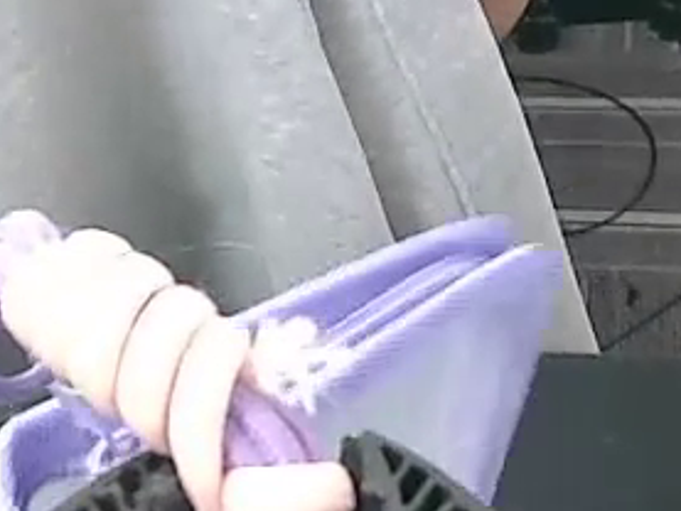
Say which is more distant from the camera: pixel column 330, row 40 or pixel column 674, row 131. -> Pixel column 674, row 131
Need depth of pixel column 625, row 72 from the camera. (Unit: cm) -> 162.7 cm
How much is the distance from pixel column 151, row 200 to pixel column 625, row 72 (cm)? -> 116.6 cm
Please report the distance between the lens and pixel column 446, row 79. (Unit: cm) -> 59.1 cm
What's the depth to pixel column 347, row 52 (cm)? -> 57.2 cm
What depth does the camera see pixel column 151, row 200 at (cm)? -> 60.7 cm
